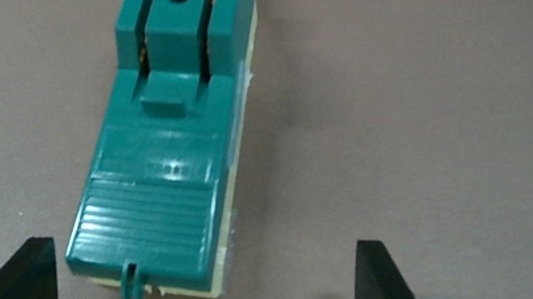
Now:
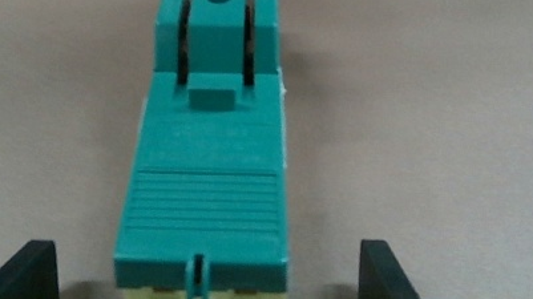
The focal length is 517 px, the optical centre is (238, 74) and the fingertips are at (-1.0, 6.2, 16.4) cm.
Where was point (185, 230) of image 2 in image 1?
[124, 239]
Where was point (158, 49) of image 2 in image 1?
[120, 49]
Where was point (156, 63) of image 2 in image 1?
[119, 61]
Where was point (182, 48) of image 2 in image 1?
[142, 49]
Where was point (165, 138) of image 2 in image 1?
[119, 146]
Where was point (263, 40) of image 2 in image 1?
[217, 46]
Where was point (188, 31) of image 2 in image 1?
[145, 35]
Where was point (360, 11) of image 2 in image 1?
out of view
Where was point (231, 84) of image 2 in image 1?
[186, 87]
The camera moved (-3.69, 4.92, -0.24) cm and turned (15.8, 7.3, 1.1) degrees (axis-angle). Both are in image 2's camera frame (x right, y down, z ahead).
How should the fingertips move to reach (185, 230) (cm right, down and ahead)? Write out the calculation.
Same point in image 1: (124, 239)
Lens distortion: small
Corrected for the turn = (124, 239) rotated by (-15.8, -7.3, -1.1) degrees = (35, 431)
Shift in y = 431 - 230 = 201 px
Pixels from centre = 431 - 74 = 357 px
Depth = (focal length · move down - pixels from centre · move ahead) / shift = (517 · 4.92 - 357 · (-0.24)) / 201 = (2543.64 - (-85.68)) / 201 = 2629.32 / 201 = 13.1 cm
Right of the camera = (x - centre x) · depth / focal length = (185 - 238) · 13.1 / 517 = -1.3 cm
Down from the camera = (y - centre y) · depth / focal length = (230 - 74) · 13.1 / 517 = 4.0 cm
From the fingertips = (right, down, depth) - fingertips = (-1.3, 4.0, 13.1) - (-1.0, 6.2, 16.4) = (-0.3, -2.2, -3.3) cm
If I closed now, would that point be between the fingertips? no
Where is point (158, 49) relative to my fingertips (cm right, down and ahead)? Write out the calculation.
Same point in image 1: (120, 49)
Lens distortion: small
Corrected for the turn = (120, 49) rotated by (-15.8, -7.3, -1.1) degrees = (45, 199)
Shift in y = 199 - 49 = 150 px
Pixels from centre = 199 - 74 = 125 px
Depth = (focal length · move down - pixels from centre · move ahead) / shift = (517 · 4.92 - 125 · (-0.24)) / 150 = (2543.64 - (-30)) / 150 = 2573.64 / 150 = 17.2 cm
Right of the camera = (x - centre x) · depth / focal length = (158 - 238) · 17.2 / 517 = -2.7 cm
Down from the camera = (y - centre y) · depth / focal length = (49 - 74) · 17.2 / 517 = -0.8 cm
From the fingertips = (right, down, depth) - fingertips = (-2.7, -0.8, 17.2) - (-1.0, 6.2, 16.4) = (-1.7, -7.0, 0.8) cm
If I closed now, would that point be between the fingertips? no
